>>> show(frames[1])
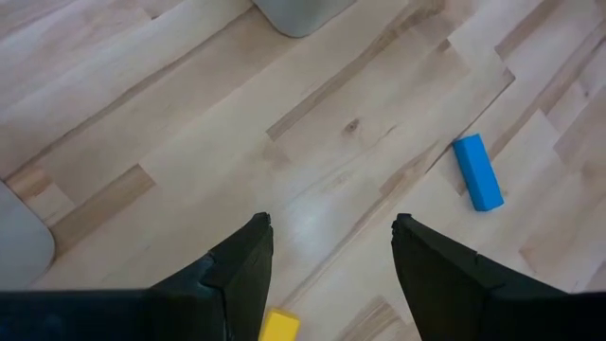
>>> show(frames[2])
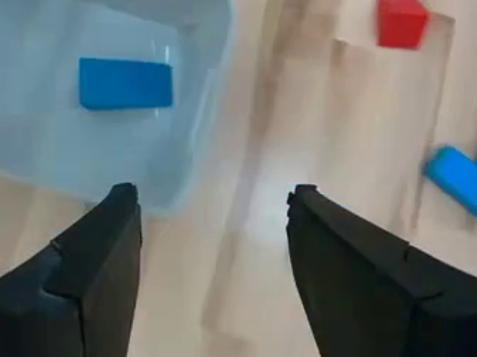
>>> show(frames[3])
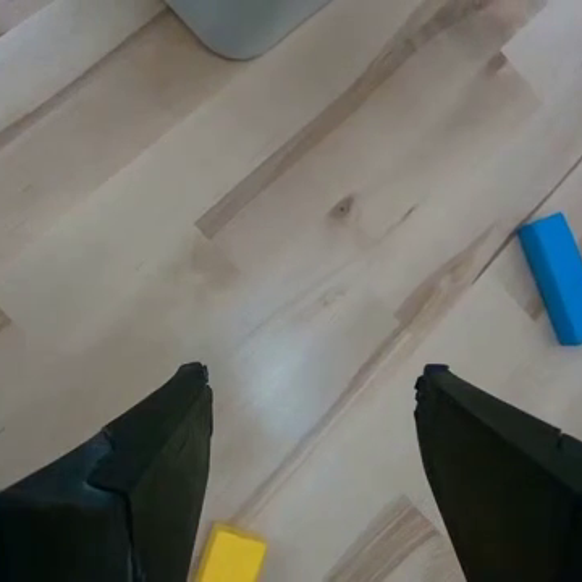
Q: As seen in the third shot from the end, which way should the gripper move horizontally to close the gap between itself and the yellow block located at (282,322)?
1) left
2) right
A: 1) left
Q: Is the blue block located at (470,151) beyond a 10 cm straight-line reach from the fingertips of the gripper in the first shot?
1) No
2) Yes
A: 2) Yes
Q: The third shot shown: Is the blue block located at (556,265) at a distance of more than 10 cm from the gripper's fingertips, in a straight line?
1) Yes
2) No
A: 1) Yes
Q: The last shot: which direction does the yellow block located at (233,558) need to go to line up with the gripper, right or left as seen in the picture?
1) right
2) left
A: 1) right
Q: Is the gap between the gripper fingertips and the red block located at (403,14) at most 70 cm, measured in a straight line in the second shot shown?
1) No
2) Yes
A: 2) Yes
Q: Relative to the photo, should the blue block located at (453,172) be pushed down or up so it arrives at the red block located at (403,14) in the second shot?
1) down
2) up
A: 2) up
